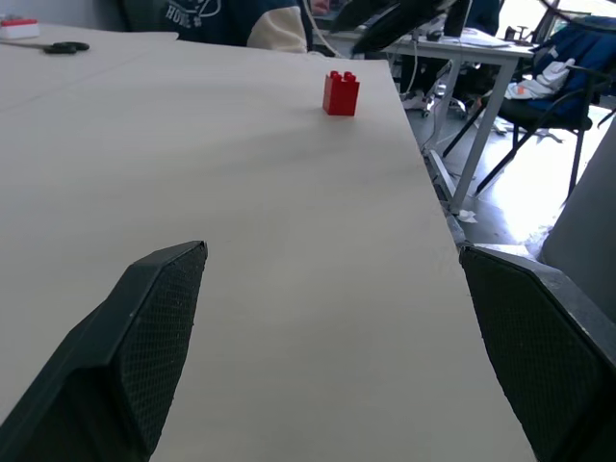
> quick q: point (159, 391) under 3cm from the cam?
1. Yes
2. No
2.
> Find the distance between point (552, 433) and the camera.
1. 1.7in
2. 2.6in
2.
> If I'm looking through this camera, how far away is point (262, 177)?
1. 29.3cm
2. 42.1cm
1.
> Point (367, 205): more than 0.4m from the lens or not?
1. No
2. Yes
1.
